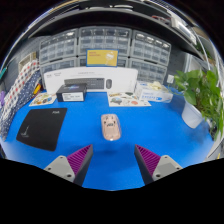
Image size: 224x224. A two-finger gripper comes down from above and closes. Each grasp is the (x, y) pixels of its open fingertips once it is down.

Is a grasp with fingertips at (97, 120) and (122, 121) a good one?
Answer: Yes

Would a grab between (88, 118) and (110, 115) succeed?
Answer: No

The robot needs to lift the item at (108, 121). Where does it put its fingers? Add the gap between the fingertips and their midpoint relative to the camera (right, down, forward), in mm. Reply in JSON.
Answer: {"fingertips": [[98, 125], [120, 120]], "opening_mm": 84, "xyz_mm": [-8, 38, 301]}

